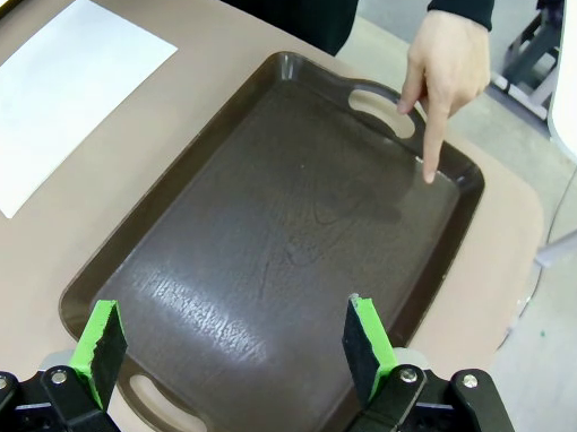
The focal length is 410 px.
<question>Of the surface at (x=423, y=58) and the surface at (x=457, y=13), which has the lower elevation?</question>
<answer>The surface at (x=423, y=58).</answer>
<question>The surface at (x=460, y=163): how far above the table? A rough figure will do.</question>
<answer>2 centimetres.</answer>
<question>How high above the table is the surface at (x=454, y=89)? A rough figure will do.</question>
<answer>12 centimetres.</answer>
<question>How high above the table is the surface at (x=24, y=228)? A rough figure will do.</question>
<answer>0 centimetres.</answer>
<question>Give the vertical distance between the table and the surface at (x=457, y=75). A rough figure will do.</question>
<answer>13 centimetres.</answer>
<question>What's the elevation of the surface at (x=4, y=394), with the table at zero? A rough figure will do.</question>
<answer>30 centimetres.</answer>
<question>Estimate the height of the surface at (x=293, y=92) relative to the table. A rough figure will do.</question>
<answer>0 centimetres.</answer>
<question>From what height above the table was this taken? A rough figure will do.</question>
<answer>39 centimetres.</answer>
